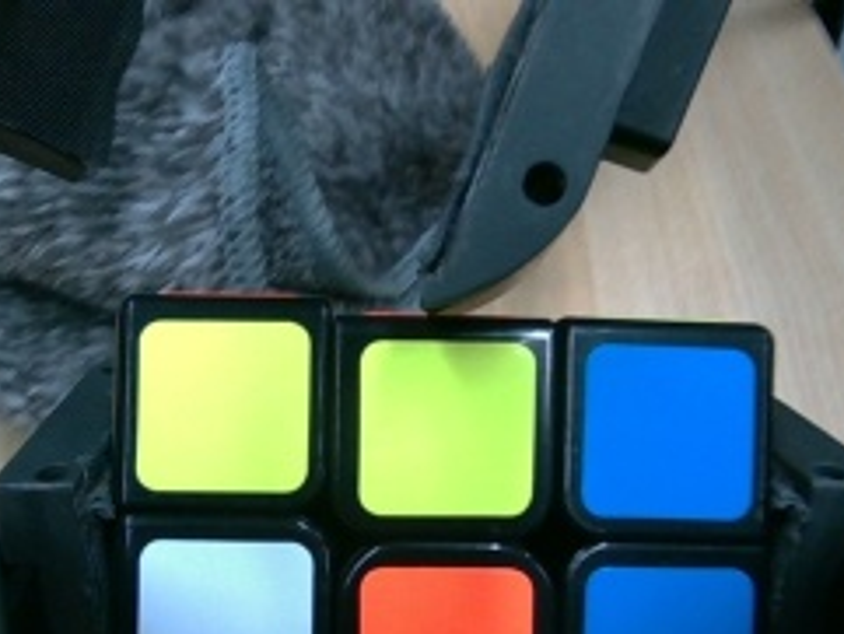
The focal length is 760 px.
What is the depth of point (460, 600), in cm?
5.7
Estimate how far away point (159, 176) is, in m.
0.109
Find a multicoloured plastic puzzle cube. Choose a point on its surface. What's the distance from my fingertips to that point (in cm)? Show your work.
Where the fingertips would meet: pixel (418, 434), depth ≈ 11.2 cm
Multicoloured plastic puzzle cube: pixel (446, 551), depth ≈ 5.8 cm
Forward = object depth - fingertip depth = 5.8 - 11.2 = -5.4 cm
Right of the fingertips ≈ -0.3 cm
Down from the fingertips ≈ 0.8 cm
Straight-line distance = √(forward² + right² + down²) = √((-5.4)² + (-0.3)² + 0.8²) = 5.5 cm
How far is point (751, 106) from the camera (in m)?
0.209
